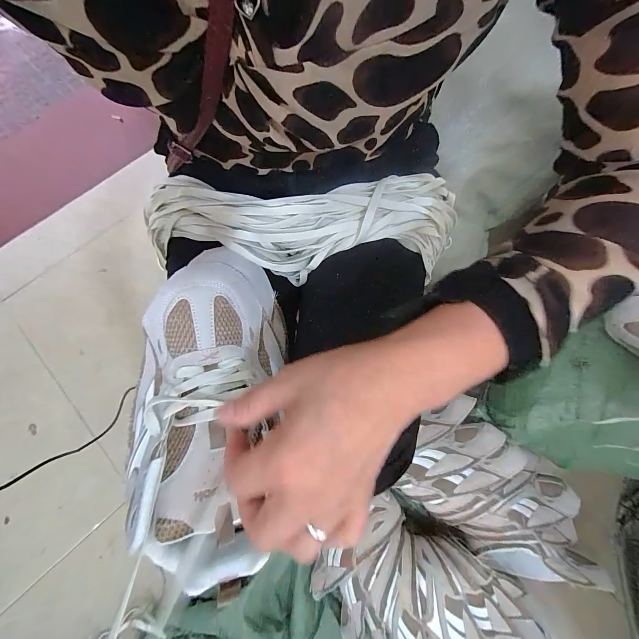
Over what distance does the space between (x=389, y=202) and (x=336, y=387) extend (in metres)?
0.206

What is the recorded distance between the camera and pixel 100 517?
0.616 meters

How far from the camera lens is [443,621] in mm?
455

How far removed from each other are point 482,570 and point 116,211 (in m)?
1.154

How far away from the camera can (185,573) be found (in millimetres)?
211

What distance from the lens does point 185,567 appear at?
213 millimetres

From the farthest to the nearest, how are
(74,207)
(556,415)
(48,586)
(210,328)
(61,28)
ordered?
(74,207) > (48,586) > (556,415) > (210,328) > (61,28)

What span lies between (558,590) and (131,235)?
1282 millimetres

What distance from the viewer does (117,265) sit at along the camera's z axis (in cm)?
77.6

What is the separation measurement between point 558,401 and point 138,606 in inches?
33.36

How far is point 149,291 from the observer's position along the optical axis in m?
0.736

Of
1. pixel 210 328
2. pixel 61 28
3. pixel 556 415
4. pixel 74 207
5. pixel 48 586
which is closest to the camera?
pixel 61 28

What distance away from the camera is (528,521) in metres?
0.491

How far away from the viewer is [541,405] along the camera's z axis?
1.539 feet

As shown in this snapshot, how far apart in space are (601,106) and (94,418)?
91.4cm

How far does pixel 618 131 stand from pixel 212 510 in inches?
12.42

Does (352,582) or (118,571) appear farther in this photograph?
(118,571)

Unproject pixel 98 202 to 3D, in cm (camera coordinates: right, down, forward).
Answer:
(-63.0, -33.3, 83.5)

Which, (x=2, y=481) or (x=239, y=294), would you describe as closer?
(x=239, y=294)

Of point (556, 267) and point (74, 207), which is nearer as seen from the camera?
point (556, 267)

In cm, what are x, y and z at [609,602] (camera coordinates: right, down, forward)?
(56.2, 54.9, 56.9)

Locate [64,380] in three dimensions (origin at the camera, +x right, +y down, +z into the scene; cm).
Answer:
(-60.0, 14.2, 68.8)

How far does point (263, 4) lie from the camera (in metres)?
0.143
